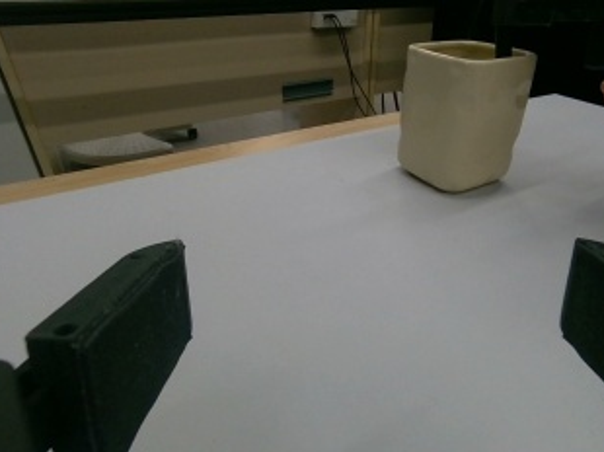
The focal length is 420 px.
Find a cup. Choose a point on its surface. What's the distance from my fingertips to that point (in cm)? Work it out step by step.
Where the fingertips would meet: at (365, 262), depth ≈ 11.4 cm
Cup: at (464, 86), depth ≈ 30.3 cm
Ahead = object depth − fingertip depth = 30.3 − 11.4 = 18.9 cm
Right of the fingertips ≈ 8.7 cm
Down from the fingertips ≈ -11.4 cm
Total distance = √(ahead² + right² + down²) = √(18.9² + 8.7² + (-11.4)²) = 23.7 cm
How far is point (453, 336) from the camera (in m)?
0.222
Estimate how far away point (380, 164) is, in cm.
40.7
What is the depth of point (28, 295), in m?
0.243
